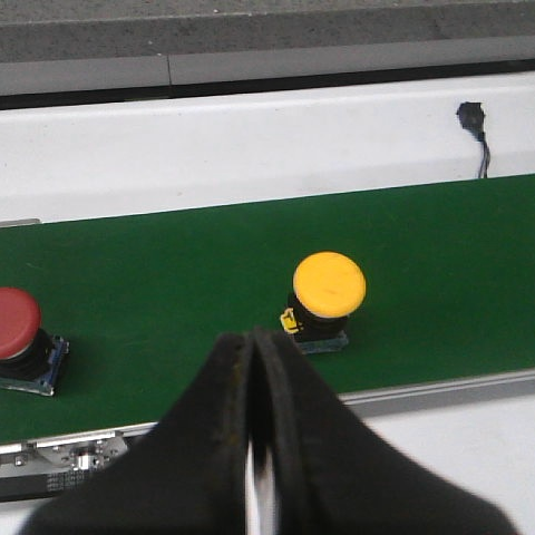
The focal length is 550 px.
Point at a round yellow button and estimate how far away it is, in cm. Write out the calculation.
Position in the image: (329, 281)
Edge pixels: (304, 259), (353, 309)
Size in the image = sqrt((353 - 304)**2 + (309 - 259)**2) = 70 px
Real size ~ 4.0 cm
Distance = focal length * real size / size in the image = 550 * 4.0 / 70 = 31.4 cm
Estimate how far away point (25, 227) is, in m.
0.38
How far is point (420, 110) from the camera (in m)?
0.54
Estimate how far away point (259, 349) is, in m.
0.11
